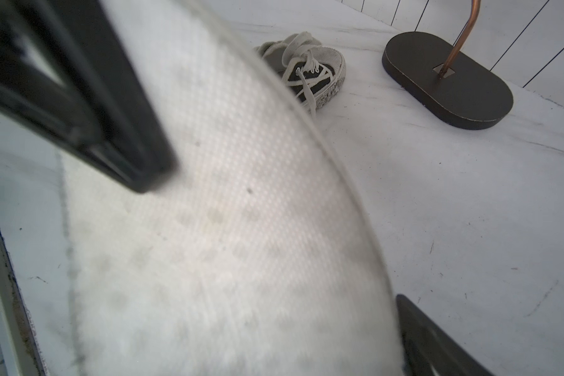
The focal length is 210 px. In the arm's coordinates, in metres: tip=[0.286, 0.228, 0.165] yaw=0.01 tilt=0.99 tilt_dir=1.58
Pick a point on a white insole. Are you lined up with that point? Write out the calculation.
White insole: pixel (228, 212)
Where the gripper would land if it went straight down: (293, 314)
Gap right in the picture ≈ -0.019 m
Gap up in the picture ≈ 0.019 m
Picture right, in the arm's axes = (cos(yaw), sin(yaw)) = (cos(0.01), sin(0.01)) = (1.000, 0.010)
Picture up, in the arm's axes = (-sin(yaw), cos(yaw)) = (-0.010, 1.000)
Move = gap right × picture right + gap up × picture up = -0.019 × (1.000, 0.010) + 0.019 × (-0.010, 1.000) = (-0.019, 0.019) m
Goal = tip + move = (0.286, 0.228) + (-0.019, 0.019) = (0.267, 0.247) m
Distance to move = √((-0.019)² + 0.019²) = 0.027 m
Lined up (within 0.02 m)? 0.027 ≥ 0.02, so no
